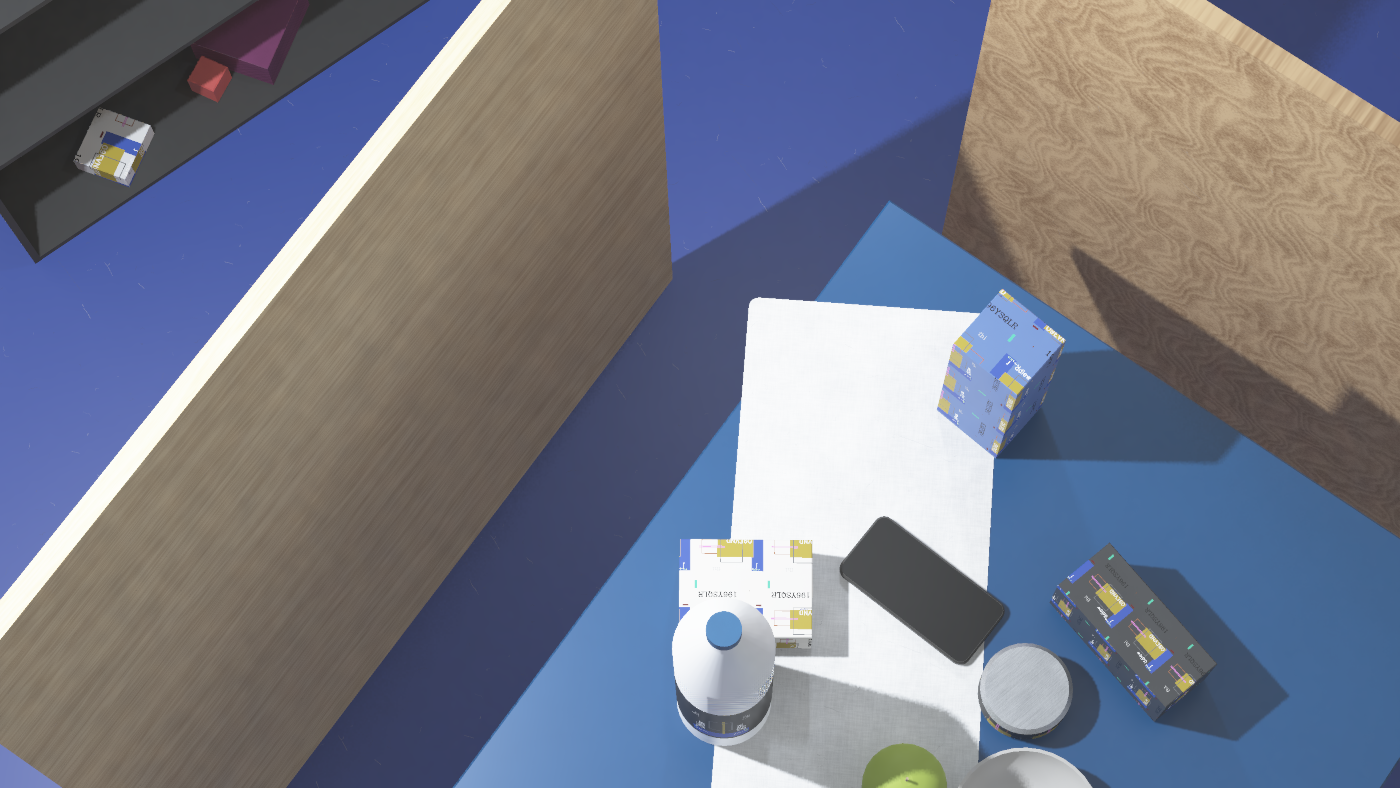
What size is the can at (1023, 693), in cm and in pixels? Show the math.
Real size ~ 8.8 cm
Edges: (1004, 733), (1046, 648)
Apparent size = sqrt((1046 - 1004)**2 + (733 - 648)**2) = 95 px
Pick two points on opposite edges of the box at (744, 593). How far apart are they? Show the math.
Real size ~ 12.1 cm
Edges: (679, 593), (811, 593)
Apparent size = 811 - 679 = 132 px
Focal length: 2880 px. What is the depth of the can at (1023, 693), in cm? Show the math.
Distance = focal length * real size / apparent size = 2880 * 8.8 / 95 = 266.8 cm
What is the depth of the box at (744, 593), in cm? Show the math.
Distance = focal length * real size / apparent size = 2880 * 12.1 / 132 = 264.0 cm
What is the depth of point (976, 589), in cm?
268.6
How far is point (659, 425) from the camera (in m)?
3.517
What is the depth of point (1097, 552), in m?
2.628
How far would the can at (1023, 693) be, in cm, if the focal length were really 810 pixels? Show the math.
Distance = focal length * real size / apparent size = 810 * 8.8 / 95 = 75.0 cm
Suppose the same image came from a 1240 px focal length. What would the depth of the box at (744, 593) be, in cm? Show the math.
Distance = focal length * real size / apparent size = 1240 * 12.1 / 132 = 113.7 cm
